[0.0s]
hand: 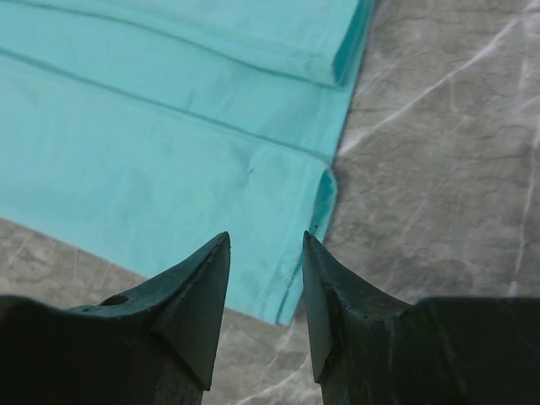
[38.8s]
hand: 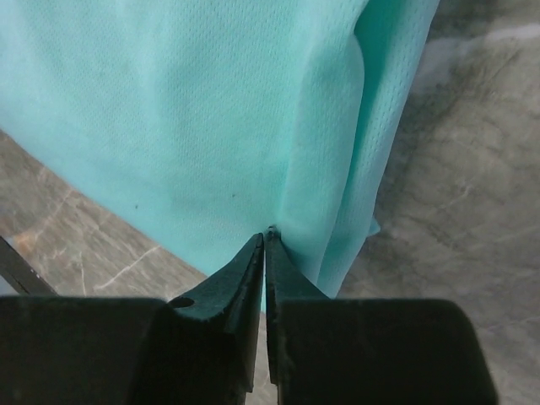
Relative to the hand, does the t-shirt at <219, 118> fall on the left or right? With respect to the fingers, the t-shirt at <219, 118> is located on the left.
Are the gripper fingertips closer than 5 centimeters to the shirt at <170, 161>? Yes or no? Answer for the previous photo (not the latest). No.
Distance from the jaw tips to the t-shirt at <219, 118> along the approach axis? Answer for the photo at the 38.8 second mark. Only counting the approach direction, the t-shirt at <219, 118> is forward of the fingertip plane by 2 centimeters.
